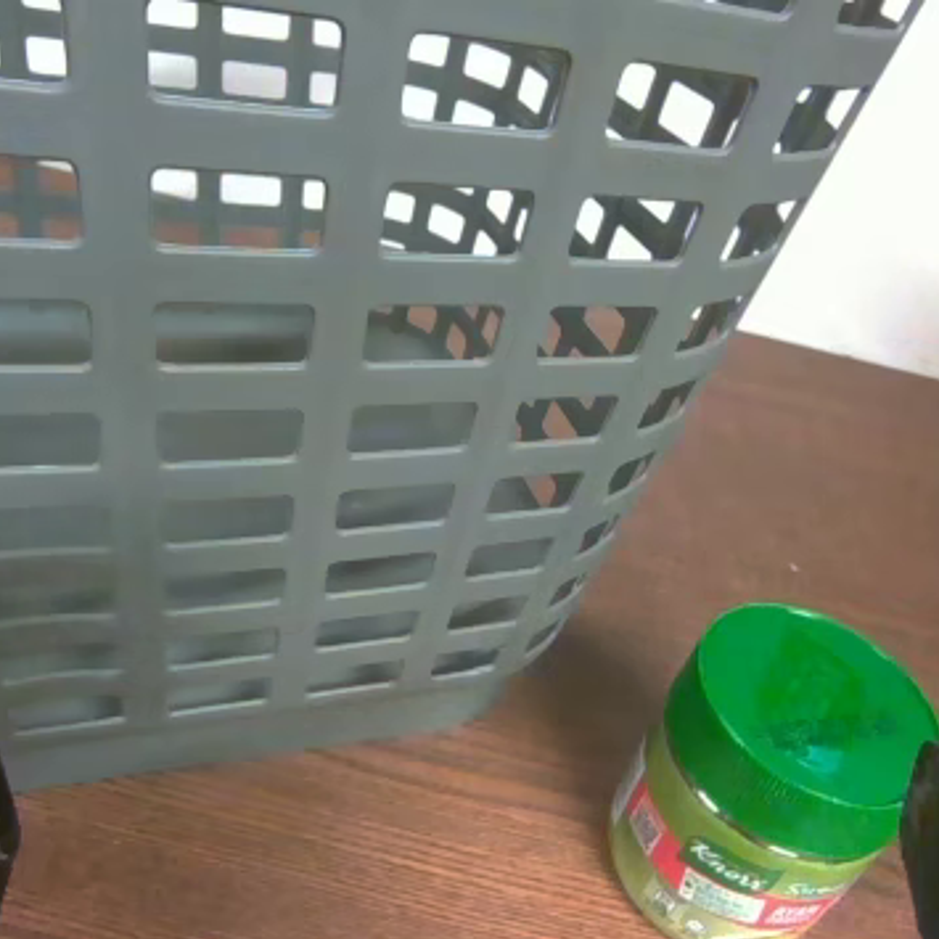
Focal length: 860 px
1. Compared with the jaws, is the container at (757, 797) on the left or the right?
right
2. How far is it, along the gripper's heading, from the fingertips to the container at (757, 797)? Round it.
8 centimeters
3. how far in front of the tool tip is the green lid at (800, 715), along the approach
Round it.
10 centimeters
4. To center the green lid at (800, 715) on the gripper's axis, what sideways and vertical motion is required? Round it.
right: 8 centimeters, then down: 7 centimeters
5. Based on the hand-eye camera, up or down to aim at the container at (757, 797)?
down
